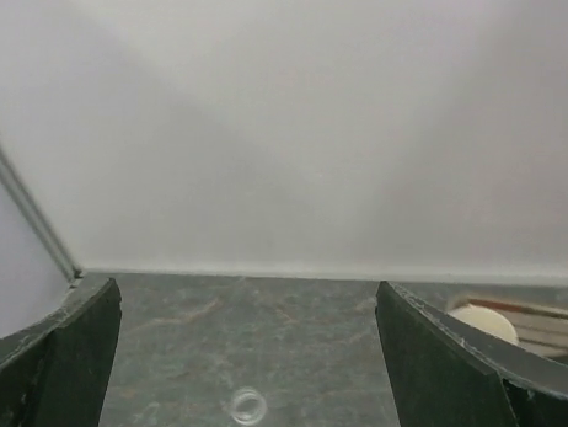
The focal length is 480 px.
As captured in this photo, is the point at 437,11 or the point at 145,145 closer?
the point at 437,11

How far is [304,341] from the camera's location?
75.0 centimetres

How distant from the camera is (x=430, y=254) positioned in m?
0.801

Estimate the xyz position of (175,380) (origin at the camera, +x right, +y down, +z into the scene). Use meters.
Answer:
(-0.172, 0.264, 0.741)

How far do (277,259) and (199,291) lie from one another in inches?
6.24

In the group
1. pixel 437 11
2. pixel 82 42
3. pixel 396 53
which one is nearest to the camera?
pixel 437 11

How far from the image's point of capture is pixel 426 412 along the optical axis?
4.21 inches

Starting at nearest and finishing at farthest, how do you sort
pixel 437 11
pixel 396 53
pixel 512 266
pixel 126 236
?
1. pixel 437 11
2. pixel 396 53
3. pixel 512 266
4. pixel 126 236

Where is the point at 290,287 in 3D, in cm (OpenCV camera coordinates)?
(1.1, 13.1, 85.2)

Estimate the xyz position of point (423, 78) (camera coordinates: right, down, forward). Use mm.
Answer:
(177, -172, 627)

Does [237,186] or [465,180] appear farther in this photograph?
[237,186]

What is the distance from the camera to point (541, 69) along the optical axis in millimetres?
589

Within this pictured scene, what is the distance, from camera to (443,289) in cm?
78.0

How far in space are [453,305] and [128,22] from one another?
0.629 meters

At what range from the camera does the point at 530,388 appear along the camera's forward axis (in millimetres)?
71

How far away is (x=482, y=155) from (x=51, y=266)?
87.8 cm

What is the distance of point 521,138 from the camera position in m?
0.646

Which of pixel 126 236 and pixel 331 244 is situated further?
pixel 126 236

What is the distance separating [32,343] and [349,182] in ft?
2.235

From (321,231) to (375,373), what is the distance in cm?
25.2

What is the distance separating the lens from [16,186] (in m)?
0.917

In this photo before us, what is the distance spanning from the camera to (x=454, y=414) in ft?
0.303

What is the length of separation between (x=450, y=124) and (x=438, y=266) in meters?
0.260
